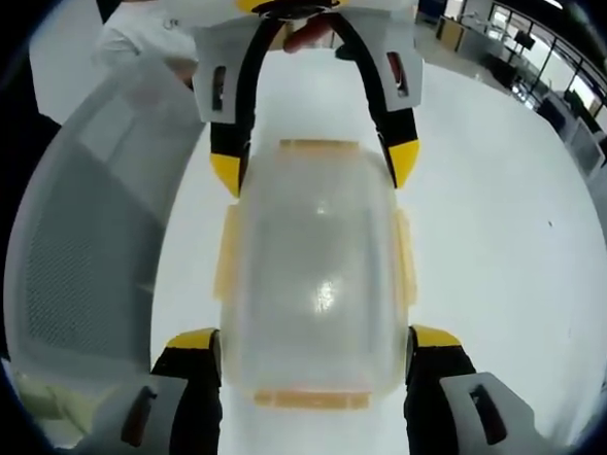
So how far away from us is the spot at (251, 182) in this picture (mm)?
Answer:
Around 159 mm.
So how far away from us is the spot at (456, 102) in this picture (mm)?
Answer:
Around 313 mm.
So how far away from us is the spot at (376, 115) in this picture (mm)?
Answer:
Around 105 mm.
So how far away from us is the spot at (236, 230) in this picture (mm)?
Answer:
Around 149 mm.
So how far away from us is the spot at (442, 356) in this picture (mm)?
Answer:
Around 66 mm.
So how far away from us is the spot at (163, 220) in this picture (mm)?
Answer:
Around 245 mm.
